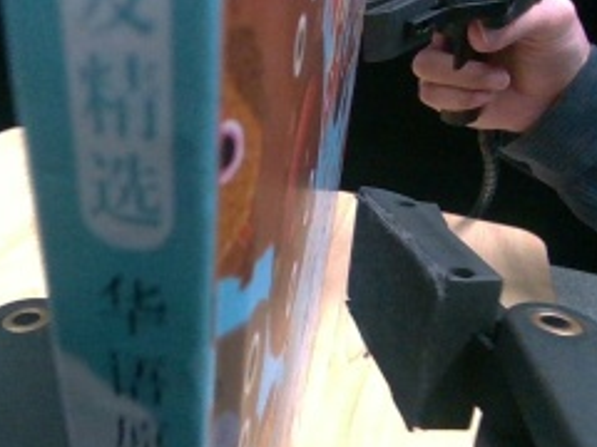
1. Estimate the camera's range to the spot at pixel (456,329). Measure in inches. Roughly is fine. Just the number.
3
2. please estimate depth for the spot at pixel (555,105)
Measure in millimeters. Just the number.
360
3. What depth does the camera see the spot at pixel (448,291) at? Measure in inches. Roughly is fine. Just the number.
3
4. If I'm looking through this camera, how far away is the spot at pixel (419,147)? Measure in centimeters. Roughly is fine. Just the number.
100
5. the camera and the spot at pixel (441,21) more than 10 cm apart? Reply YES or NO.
YES
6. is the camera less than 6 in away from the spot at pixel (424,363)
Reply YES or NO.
YES
